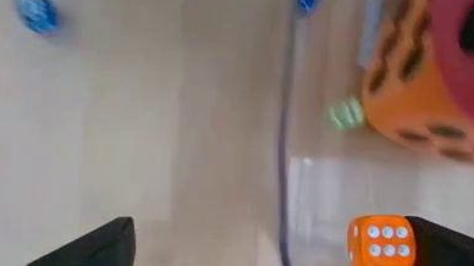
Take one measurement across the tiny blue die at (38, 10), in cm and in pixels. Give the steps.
True size ~ 1.7 cm
Endpoints: (23, 20), (52, 2)
Size in the image = sqrt((52 - 23)**2 + (20 - 2)**2) = 34 px
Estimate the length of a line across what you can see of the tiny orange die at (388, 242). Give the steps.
True size ~ 1.7 cm
Endpoints: (348, 242), (414, 242)
Size in the image = 414 - 348 = 66 px
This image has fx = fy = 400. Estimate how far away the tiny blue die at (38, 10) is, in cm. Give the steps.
Distance = focal length * true size / size in the image = 400 * 1.7 / 34 = 20.0 cm
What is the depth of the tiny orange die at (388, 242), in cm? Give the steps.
Distance = focal length * true size / size in the image = 400 * 1.7 / 66 = 10.3 cm
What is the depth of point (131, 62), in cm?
21.3
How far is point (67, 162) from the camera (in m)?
0.207
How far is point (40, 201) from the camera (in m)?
0.205
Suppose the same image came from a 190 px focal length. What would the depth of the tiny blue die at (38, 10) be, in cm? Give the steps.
Distance = focal length * true size / size in the image = 190 * 1.7 / 34 = 9.5 cm
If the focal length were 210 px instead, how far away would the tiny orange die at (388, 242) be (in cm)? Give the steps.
Distance = focal length * true size / size in the image = 210 * 1.7 / 66 = 5.4 cm
